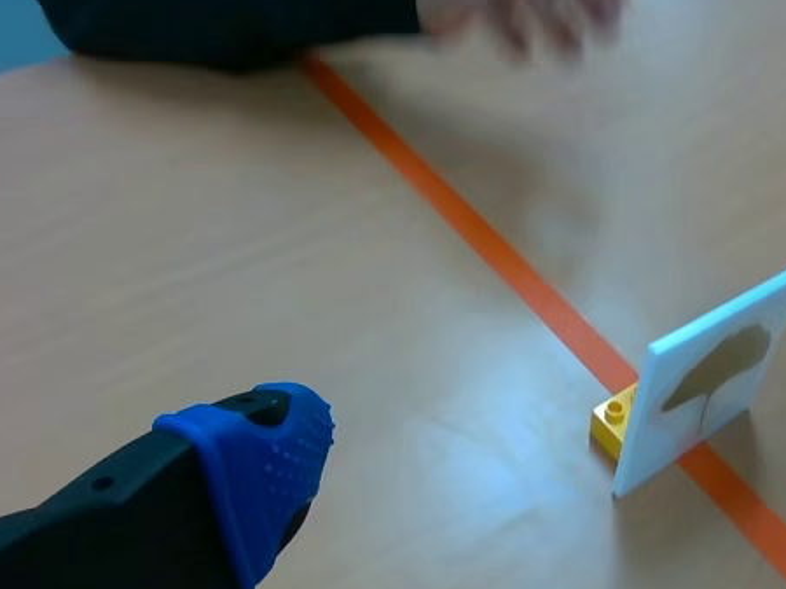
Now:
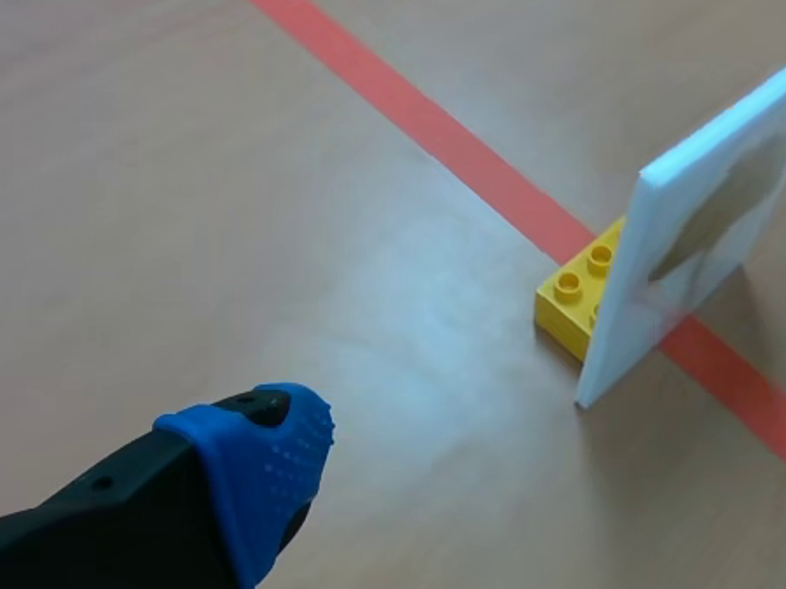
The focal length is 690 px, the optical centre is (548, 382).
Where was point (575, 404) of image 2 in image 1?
[612, 494]
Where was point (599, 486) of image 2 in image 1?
[621, 553]
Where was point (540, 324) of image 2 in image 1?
[594, 435]
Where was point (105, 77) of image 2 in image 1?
[327, 245]
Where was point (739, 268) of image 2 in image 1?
[746, 411]
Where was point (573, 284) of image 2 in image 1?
[618, 409]
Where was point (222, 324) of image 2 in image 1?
[380, 412]
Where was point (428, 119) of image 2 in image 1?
[534, 288]
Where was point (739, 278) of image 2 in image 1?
[745, 419]
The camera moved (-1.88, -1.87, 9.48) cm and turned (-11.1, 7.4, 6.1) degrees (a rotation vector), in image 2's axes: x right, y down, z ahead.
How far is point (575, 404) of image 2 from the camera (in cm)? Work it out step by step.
Match in image 1: (612, 494)
Lens distortion: small
Corrected for the turn = (612, 494) rotated by (11.1, -7.4, -6.1) degrees = (527, 357)
Shift in x = 527 - 575 = -48 px
Pixels from centre = 527 - 548 = -21 px
Depth = (focal length * move right - pixels from centre * move ahead) / shift = (690 * (-1.88) - (-21) * 9.48) / (-48) = (-1297.2 - (-199.08)) / (-48) = -1098.12 / (-48) = 22.9 cm
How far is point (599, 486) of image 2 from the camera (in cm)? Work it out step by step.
Match in image 1: (621, 553)
Lens distortion: small
Corrected for the turn = (621, 553) rotated by (11.1, -7.4, -6.1) degrees = (541, 412)
Shift in y = 412 - 486 = -74 px
Pixels from centre = 412 - 382 = 30 px
Depth = (focal length * move down - pixels from centre * move ahead) / shift = (690 * (-1.87) - 30 * 9.48) / (-74) = (-1290.3 - 284.4) / (-74) = -1574.7 / (-74) = 21.3 cm
